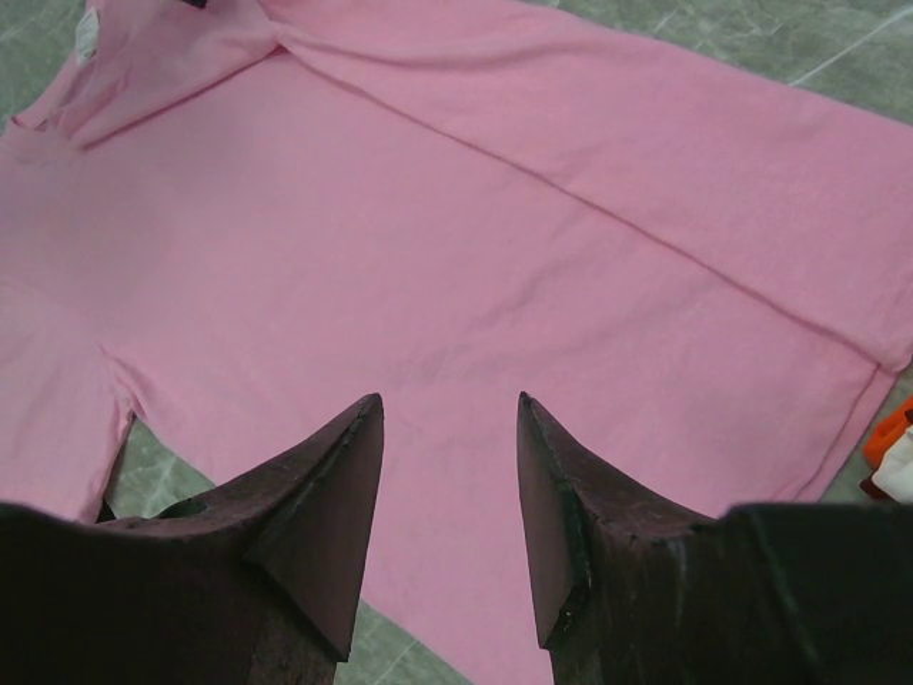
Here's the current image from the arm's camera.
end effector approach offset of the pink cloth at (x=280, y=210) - 229 millimetres
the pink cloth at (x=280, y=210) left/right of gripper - left
